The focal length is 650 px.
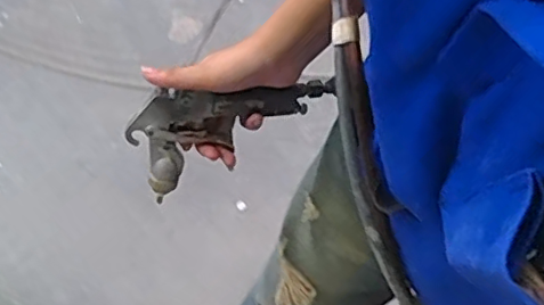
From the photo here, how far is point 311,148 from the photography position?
1.461 m

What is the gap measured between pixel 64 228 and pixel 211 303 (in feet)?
1.213

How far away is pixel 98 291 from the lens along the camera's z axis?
1.364 meters

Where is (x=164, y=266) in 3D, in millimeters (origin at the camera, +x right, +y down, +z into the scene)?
(-233, 246, 1397)

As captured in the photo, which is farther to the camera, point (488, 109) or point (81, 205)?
point (81, 205)

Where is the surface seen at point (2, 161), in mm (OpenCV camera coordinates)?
(-633, 20, 1481)

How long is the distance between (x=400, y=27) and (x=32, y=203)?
50.58 inches

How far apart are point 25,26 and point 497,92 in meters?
1.666

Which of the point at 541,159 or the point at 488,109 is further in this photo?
the point at 488,109

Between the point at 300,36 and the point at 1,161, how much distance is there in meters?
1.140

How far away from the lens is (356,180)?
0.497 m

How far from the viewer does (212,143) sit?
0.611 metres

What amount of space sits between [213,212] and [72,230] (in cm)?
31.6

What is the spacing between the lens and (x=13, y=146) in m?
1.504

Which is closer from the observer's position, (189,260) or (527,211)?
(527,211)

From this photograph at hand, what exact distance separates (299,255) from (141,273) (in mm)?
697

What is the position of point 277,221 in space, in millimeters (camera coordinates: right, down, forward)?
(10, 148, 1415)

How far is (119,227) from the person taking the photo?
1.430 metres

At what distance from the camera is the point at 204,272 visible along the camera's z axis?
1.387 metres

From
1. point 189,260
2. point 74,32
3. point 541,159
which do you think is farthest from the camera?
point 74,32

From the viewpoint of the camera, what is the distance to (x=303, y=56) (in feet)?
1.881

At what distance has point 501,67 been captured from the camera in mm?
269

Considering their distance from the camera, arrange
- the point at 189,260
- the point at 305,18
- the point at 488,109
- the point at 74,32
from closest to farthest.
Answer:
the point at 488,109
the point at 305,18
the point at 189,260
the point at 74,32
